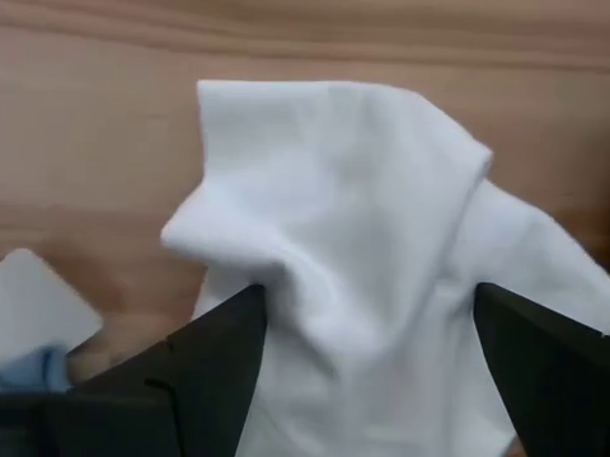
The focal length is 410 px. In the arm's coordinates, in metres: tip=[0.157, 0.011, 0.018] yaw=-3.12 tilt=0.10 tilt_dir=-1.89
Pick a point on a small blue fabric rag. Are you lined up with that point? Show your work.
Small blue fabric rag: pixel (34, 373)
Where the gripper would land: (378, 298)
Offset right in the picture ≈ -0.109 m
Offset up in the picture ≈ -0.035 m
Picture right, in the arm's axes = (cos(yaw), sin(yaw)) = (cos(-3.12), sin(-3.12)) = (-1.000, -0.022)
Picture up, in the arm's axes = (-sin(yaw), cos(yaw)) = (0.022, -1.000)
Move = offset right × picture right + offset up × picture up = -0.109 × (-1.000, -0.022) + (-0.035) × (0.022, -1.000) = (0.108, 0.037) m
New position = tip + move = (0.157, 0.011) + (0.108, 0.037) = (0.265, 0.048) m
Length of the move = √(0.108² + 0.037²) = 0.114 m
Lined up (within 0.02 m)? 0.114 ≥ 0.02, so no
